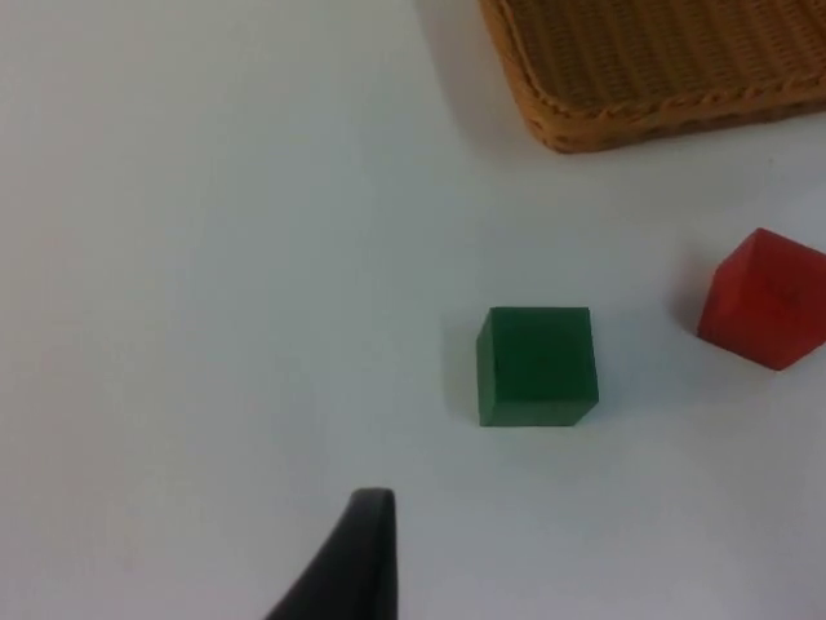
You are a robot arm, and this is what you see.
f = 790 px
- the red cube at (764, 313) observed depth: 0.398 m
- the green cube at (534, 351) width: 0.059 m
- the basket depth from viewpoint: 0.499 m
